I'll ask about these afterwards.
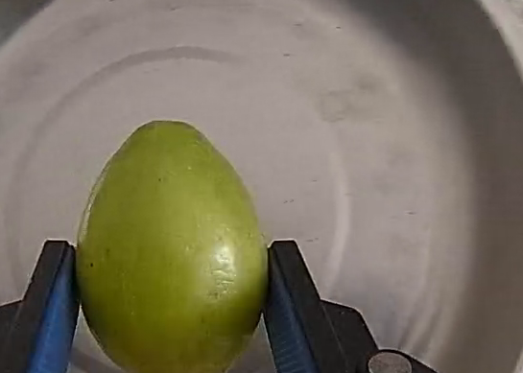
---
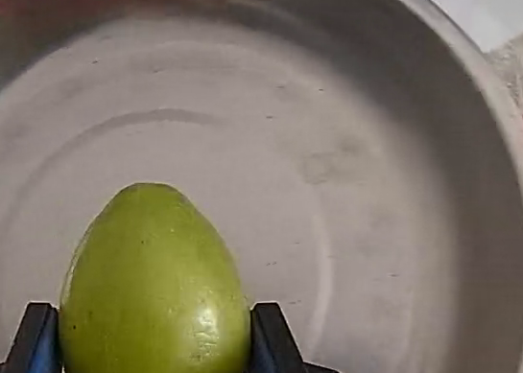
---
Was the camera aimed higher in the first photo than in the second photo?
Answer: no
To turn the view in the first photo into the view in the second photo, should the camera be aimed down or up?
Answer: up
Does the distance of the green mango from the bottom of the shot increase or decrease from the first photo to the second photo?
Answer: decrease
